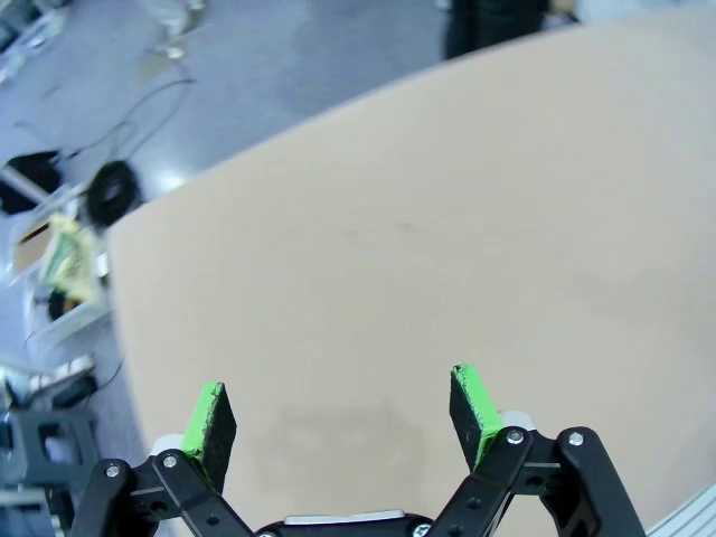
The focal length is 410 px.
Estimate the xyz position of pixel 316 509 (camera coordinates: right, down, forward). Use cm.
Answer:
(-4.1, 22.8, 34.6)

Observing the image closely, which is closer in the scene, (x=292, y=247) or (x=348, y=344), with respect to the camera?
(x=348, y=344)

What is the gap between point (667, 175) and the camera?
1.230ft

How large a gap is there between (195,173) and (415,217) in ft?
4.92

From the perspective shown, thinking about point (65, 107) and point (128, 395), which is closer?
point (128, 395)

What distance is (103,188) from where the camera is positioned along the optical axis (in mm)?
1746

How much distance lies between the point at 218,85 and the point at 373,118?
1.70m

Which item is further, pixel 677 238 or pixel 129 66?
pixel 129 66

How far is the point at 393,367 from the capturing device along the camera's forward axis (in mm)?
377

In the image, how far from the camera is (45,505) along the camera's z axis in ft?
4.03

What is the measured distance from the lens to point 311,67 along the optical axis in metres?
1.71

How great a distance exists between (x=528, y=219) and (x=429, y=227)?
106 millimetres

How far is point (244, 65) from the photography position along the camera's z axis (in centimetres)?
181.9

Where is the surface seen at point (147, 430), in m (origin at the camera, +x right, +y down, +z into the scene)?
(-0.245, 0.181, 0.402)

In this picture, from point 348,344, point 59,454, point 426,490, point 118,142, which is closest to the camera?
point 426,490

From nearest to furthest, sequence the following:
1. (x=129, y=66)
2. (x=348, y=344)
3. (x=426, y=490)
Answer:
(x=426, y=490), (x=348, y=344), (x=129, y=66)

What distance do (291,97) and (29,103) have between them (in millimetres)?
2609

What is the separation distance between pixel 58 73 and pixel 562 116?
363.2cm

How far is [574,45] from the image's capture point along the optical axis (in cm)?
45.2

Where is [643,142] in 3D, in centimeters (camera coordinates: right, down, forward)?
(35.1, -16.1, 39.2)

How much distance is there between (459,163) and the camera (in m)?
0.43

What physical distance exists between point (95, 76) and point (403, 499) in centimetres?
304.4

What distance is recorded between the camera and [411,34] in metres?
1.68
